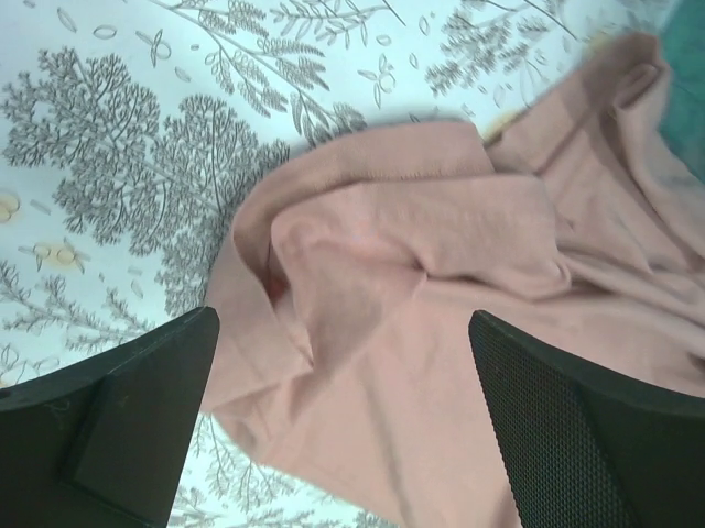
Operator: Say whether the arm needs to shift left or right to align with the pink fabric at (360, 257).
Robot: Right
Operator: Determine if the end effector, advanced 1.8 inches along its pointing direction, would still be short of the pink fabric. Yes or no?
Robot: Yes
